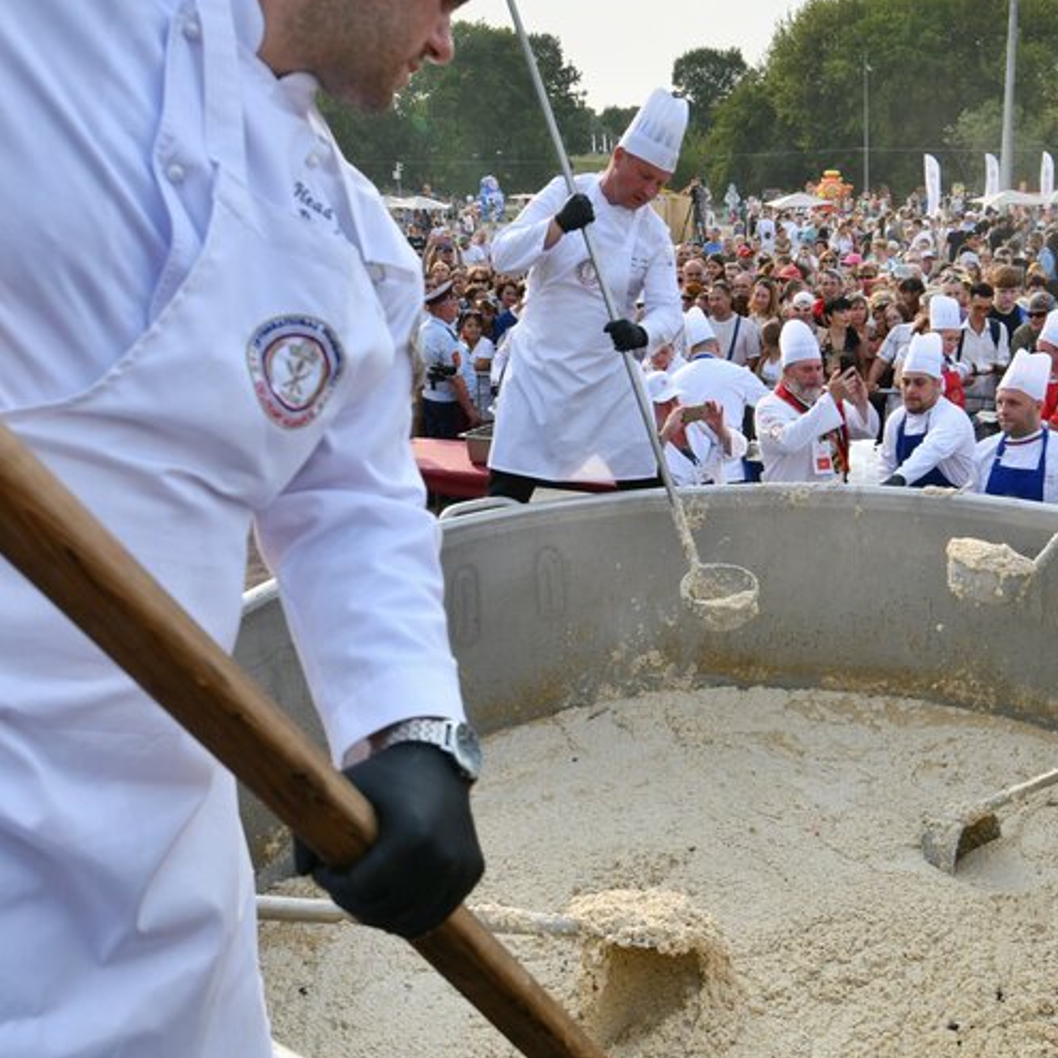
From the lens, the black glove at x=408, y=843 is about 1.35 m away.
